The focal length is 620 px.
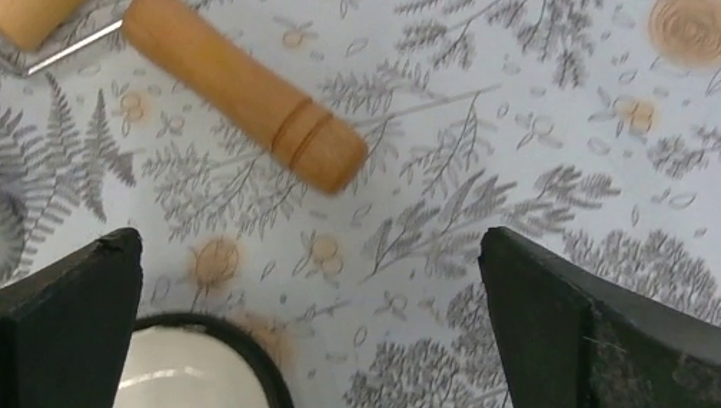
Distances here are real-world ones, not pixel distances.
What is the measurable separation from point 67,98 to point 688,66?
27.5 centimetres

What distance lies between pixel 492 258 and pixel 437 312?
0.11m

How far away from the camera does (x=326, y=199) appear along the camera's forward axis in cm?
25.6

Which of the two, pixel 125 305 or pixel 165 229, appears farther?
pixel 165 229

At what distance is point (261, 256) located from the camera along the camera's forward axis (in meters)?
0.25

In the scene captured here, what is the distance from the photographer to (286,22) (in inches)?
10.83

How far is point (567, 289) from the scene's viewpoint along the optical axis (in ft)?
0.35

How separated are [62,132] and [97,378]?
0.576 feet

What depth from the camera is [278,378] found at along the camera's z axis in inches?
8.87

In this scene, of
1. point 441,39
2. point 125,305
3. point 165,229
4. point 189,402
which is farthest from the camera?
point 441,39

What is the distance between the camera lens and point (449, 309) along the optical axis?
0.25 metres

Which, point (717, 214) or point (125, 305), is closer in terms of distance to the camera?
point (125, 305)

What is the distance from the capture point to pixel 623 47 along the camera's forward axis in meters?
0.28

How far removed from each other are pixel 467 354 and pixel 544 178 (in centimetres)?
7.9

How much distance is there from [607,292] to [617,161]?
0.17 meters

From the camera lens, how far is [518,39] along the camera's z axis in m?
0.28

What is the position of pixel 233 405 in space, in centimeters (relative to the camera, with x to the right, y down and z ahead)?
(-4.7, 7.5, 23.1)

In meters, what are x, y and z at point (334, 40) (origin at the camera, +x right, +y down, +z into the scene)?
(-0.012, -0.073, 0.273)

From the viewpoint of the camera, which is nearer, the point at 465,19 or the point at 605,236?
the point at 605,236

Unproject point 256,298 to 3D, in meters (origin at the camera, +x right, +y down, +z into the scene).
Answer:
(-0.041, 0.037, 0.246)

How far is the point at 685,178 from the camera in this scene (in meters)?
0.26

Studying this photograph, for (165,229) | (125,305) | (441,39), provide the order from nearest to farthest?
(125,305), (165,229), (441,39)
